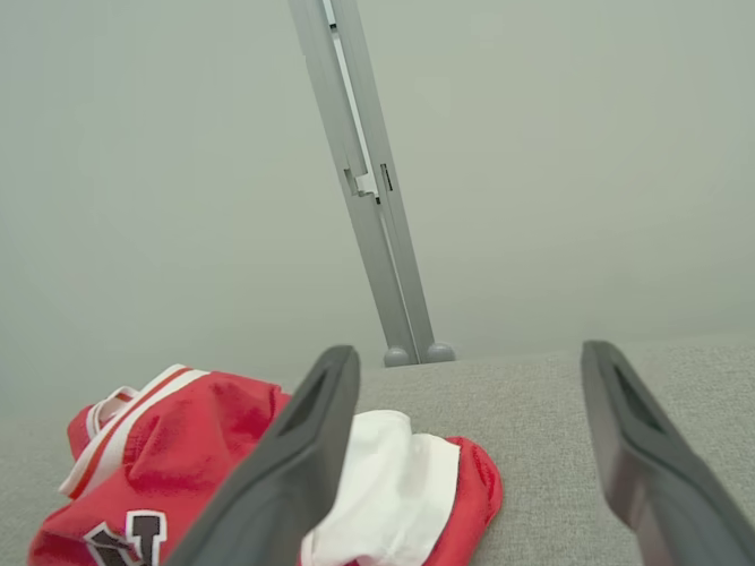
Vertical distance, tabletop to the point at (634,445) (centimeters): 16.5
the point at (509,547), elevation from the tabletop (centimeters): 0.0
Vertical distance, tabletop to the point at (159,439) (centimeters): 11.2
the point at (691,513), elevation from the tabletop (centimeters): 16.2
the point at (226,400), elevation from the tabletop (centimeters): 10.6
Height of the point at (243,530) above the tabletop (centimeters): 17.5
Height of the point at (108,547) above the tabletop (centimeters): 9.4
